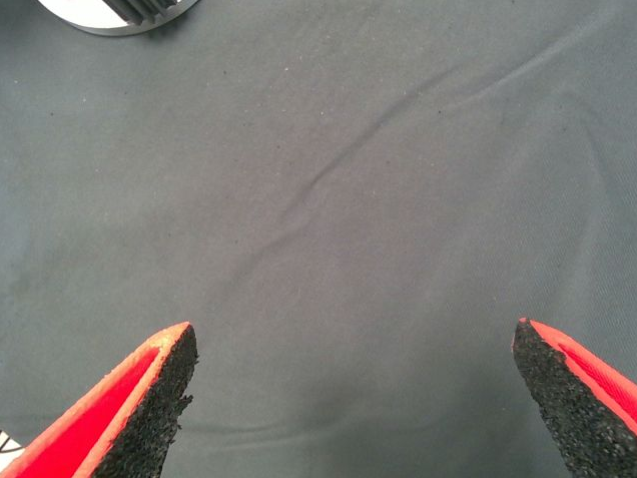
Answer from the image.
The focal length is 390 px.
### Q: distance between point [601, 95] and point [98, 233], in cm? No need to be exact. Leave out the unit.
27

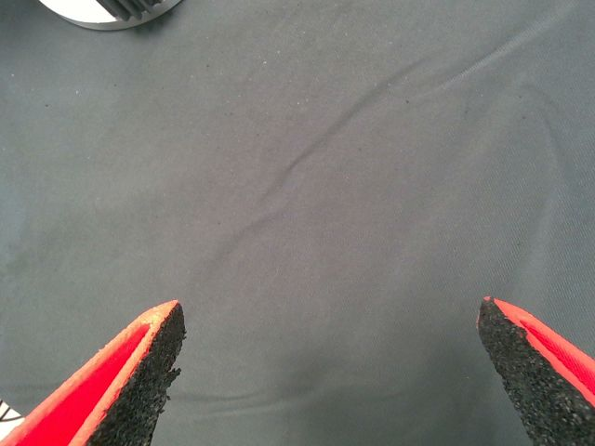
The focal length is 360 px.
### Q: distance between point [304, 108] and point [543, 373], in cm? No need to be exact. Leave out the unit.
16

